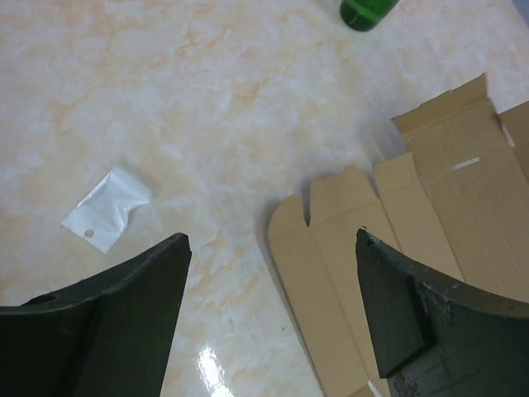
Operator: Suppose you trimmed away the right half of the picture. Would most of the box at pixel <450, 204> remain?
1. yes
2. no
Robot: 2
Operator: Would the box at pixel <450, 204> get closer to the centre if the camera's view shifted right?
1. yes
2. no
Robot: 1
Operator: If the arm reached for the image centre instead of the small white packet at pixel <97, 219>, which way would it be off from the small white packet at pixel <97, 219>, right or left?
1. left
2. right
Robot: 2
